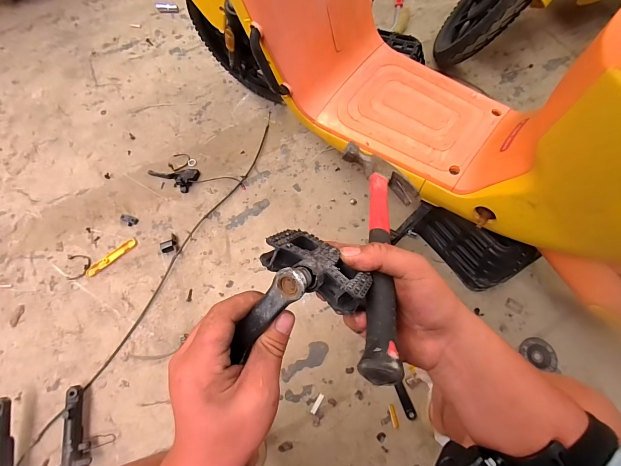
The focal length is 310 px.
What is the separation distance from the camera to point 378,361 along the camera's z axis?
197 millimetres

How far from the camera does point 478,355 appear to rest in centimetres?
23.9

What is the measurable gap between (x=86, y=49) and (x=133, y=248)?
869 mm

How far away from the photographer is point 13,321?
0.84 metres

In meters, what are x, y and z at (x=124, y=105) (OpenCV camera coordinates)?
(-0.654, -0.451, 1.095)

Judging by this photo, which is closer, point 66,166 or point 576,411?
point 576,411

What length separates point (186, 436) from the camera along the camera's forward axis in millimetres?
208

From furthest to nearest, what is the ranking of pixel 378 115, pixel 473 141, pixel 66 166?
pixel 66 166, pixel 378 115, pixel 473 141

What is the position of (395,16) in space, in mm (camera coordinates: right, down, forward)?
(331, -843, 1207)

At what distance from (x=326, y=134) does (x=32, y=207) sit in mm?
941

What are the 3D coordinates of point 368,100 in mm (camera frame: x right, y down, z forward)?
(132, -300, 704)

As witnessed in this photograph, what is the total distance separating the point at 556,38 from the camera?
118.3 centimetres

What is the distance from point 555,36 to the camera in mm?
1183

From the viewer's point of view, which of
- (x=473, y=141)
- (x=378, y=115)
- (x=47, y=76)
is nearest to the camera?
(x=473, y=141)

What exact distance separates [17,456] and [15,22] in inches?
61.69

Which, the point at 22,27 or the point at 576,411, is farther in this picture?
the point at 22,27

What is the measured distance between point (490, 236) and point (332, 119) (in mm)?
433

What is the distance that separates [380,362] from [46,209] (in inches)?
45.33

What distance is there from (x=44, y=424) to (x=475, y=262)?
111.0 cm

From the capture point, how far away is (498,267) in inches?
29.12

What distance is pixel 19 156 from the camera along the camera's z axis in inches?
40.54

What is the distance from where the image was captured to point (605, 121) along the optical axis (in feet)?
1.15

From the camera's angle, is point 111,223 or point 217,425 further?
point 111,223
